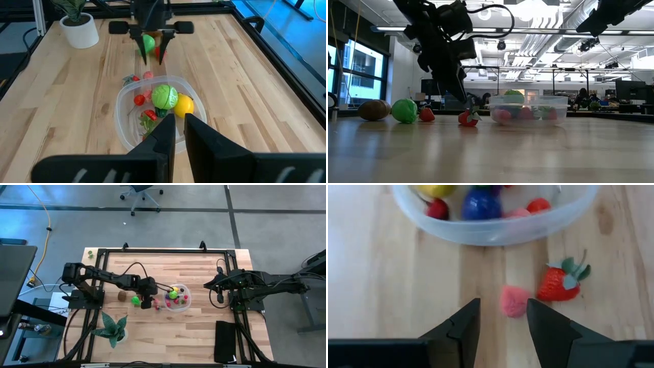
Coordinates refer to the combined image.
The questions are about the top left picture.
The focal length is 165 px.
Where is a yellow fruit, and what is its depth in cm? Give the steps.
Location: (184, 105)
Edges: (181, 117), (188, 95)
Span in the image = √((188 - 181)² + (117 - 95)²) = 23 px
Actual span ≈ 5.0 cm
Depth = focal length × actual span / span in the image = 165 × 5.0 / 23 = 35.9 cm
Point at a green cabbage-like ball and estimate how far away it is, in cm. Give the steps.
Location: (164, 95)
Edges: (152, 94), (177, 100)
Span in the image = √((177 - 152)² + (100 - 94)²) = 26 px
Actual span ≈ 5.4 cm
Depth = focal length × actual span / span in the image = 165 × 5.4 / 26 = 34.3 cm
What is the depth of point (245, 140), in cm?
34.4
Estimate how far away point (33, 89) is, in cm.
43.4
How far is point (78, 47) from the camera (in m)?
0.56
